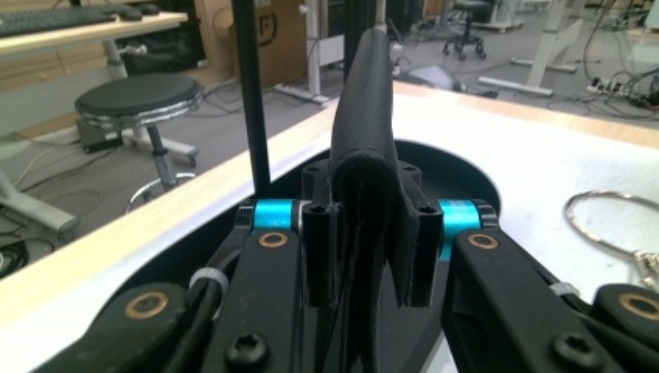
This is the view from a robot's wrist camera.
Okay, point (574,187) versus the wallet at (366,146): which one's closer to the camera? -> the wallet at (366,146)
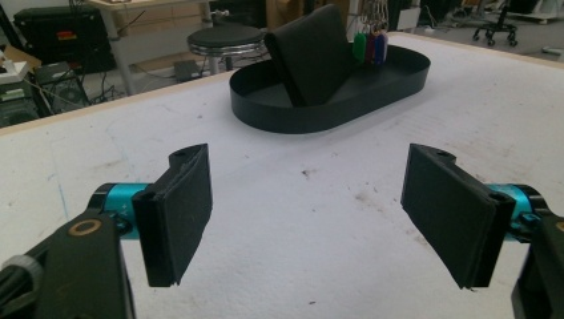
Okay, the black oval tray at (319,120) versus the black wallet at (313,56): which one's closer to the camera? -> the black oval tray
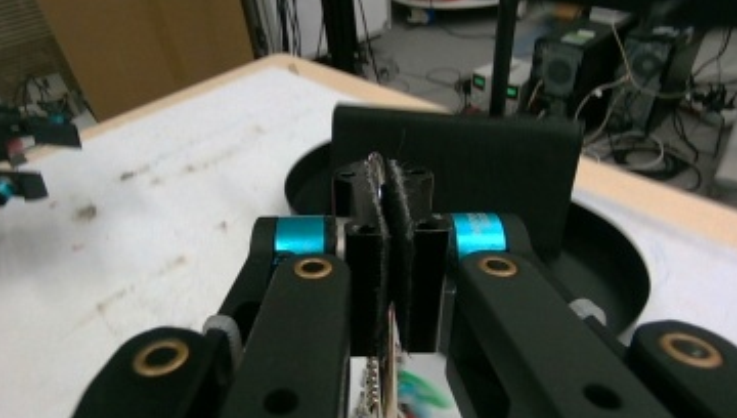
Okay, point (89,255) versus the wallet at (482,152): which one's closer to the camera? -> the wallet at (482,152)
